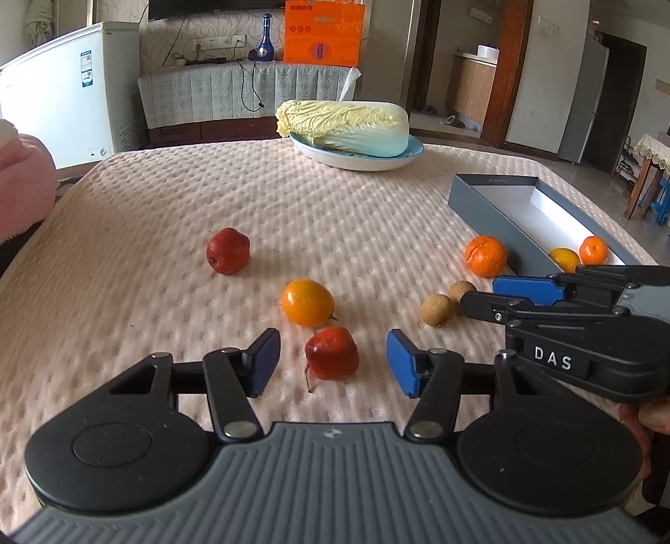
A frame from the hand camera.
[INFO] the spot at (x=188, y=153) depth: 44 centimeters
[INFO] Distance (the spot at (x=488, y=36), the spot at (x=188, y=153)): 395 centimeters
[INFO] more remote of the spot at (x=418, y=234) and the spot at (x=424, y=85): The spot at (x=424, y=85)
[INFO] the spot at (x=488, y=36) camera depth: 261 centimeters
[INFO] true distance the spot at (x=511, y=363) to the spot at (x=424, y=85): 374 centimeters
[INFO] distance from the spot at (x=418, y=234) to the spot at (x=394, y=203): 6 centimeters
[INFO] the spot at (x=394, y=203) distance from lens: 36 centimeters
